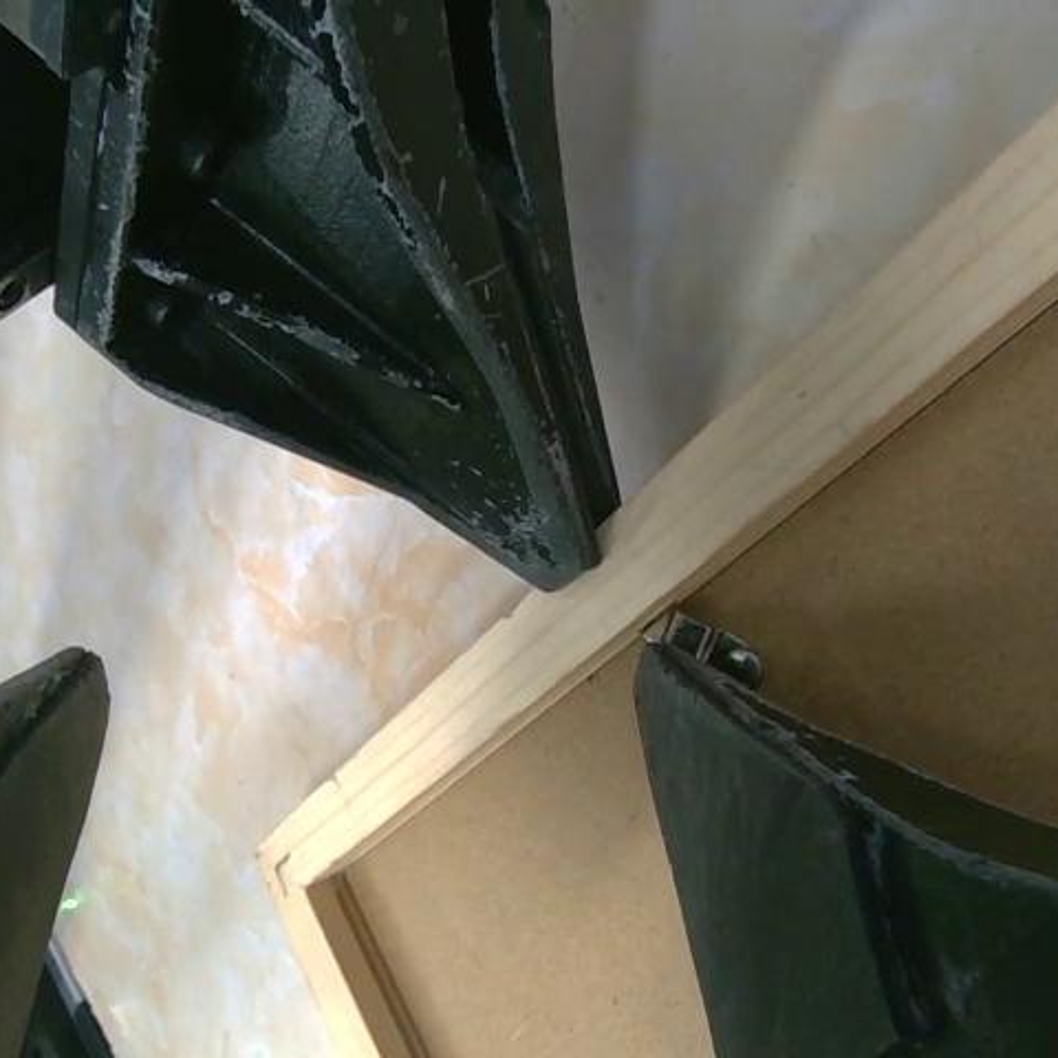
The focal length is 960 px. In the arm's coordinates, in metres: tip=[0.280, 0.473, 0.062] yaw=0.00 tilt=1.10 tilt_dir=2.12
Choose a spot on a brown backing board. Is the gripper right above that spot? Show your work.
Brown backing board: at (1037, 607)
Where the gripper would land: (478, 652)
Offset right in the picture ≈ 0.082 m
Offset up in the picture ≈ 0.013 m
Picture right, in the arm's axes = (cos(yaw), sin(yaw)) = (cos(0.00), sin(0.00)) = (1.000, 0.000)
Picture up, in the arm's axes = (-sin(yaw), cos(yaw)) = (0.000, 1.000)
Move = offset right · picture right + offset up · picture up = 0.082 · (1.000, 0.000) + 0.013 · (0.000, 1.000) = (0.082, 0.013) m
Target = tip + move = (0.280, 0.473) + (0.082, 0.013) = (0.362, 0.486) m
Distance to move = √(0.082² + 0.013²) = 0.083 m
Lined up (within 0.02 m)? 0.083 ≥ 0.02, so no
